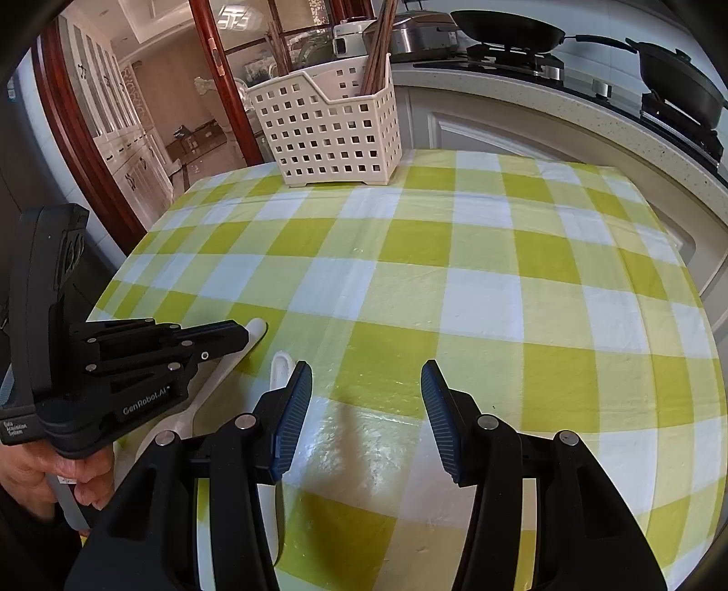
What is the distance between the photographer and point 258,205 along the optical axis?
0.33 meters

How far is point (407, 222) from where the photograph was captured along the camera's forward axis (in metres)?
0.25

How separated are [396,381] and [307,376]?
6.4 cm

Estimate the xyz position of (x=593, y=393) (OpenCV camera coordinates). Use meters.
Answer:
(0.142, 0.058, 0.125)

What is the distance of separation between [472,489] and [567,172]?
377 millimetres

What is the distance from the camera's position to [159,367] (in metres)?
0.11

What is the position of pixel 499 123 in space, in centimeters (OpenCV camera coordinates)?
(25.4, -33.8, 41.1)

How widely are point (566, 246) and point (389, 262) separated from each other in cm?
16.2

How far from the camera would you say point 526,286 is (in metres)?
0.18

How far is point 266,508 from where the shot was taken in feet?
0.38

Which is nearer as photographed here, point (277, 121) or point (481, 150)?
point (277, 121)

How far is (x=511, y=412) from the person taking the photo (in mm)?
134

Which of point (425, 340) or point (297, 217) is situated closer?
point (425, 340)

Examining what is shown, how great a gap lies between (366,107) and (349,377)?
24.0 cm

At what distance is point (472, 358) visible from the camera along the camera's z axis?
0.16 meters

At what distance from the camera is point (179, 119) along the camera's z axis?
11.231 ft

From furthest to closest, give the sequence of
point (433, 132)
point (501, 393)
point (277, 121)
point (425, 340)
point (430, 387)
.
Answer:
point (433, 132) > point (277, 121) > point (425, 340) > point (501, 393) > point (430, 387)

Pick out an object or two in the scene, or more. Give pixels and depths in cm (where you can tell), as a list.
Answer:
- green-and-white checked table (455, 272): 20.3 cm
- basket (331, 132): 25.8 cm
- frying pan (505, 27)
- wooden-framed glass door (223, 74)
